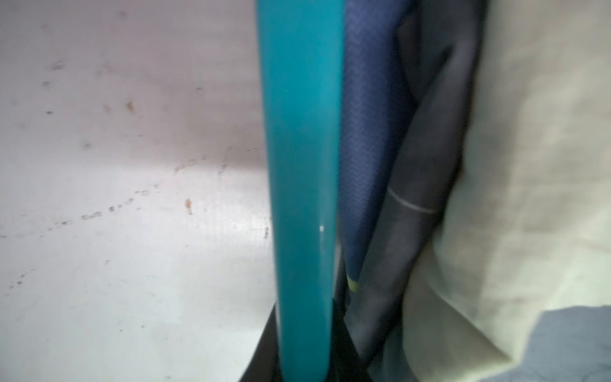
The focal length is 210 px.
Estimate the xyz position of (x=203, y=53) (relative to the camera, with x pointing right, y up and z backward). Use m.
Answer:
(-0.056, 0.069, -0.117)

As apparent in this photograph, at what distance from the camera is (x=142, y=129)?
12.5 cm

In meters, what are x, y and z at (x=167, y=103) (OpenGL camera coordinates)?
(-0.080, 0.045, -0.123)

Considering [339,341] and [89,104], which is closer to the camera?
[339,341]

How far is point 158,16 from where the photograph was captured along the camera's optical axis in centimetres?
10.9

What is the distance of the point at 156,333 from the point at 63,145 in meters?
0.147

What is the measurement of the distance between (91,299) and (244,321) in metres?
0.113

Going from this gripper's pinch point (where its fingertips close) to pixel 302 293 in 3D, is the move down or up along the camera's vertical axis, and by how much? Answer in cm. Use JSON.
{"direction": "up", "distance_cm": 2.8}

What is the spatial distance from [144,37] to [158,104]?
31mm

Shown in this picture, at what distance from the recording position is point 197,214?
14.7 centimetres

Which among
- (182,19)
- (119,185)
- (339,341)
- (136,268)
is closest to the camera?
(339,341)

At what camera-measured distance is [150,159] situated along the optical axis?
0.431ft

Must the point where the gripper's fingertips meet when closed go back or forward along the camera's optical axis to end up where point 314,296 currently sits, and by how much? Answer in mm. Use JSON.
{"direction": "back", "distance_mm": 45}

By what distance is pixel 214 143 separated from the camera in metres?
0.133

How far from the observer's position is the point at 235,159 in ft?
0.453

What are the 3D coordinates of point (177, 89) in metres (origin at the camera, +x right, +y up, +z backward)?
(-0.073, 0.052, -0.121)

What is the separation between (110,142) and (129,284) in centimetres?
9.9

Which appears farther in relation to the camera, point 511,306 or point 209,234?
point 209,234

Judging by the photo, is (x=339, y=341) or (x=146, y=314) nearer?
(x=339, y=341)

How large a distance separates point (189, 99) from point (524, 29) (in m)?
0.140

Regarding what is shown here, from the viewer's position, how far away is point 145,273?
0.157m

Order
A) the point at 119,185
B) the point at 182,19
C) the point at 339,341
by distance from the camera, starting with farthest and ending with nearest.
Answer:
the point at 119,185
the point at 182,19
the point at 339,341

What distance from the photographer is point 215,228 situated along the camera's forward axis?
15.2 cm

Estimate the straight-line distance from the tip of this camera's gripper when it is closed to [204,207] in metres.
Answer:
0.094

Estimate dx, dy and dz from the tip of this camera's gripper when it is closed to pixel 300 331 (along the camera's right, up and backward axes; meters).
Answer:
(-0.002, 0.017, 0.043)

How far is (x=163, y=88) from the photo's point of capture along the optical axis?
12.0 centimetres
